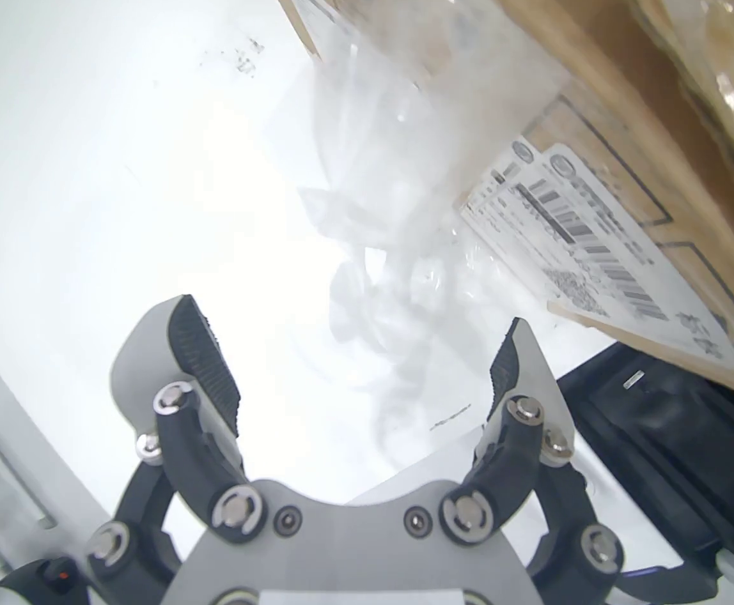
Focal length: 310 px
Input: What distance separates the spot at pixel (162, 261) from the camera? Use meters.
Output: about 0.238 meters
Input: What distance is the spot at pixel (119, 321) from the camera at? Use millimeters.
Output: about 253 millimeters
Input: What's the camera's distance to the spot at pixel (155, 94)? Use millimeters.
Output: about 218 millimeters
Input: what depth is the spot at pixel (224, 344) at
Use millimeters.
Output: about 241 millimeters
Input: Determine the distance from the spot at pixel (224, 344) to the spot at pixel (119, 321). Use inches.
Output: about 4.1 inches
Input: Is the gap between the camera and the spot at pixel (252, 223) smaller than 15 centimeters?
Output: no
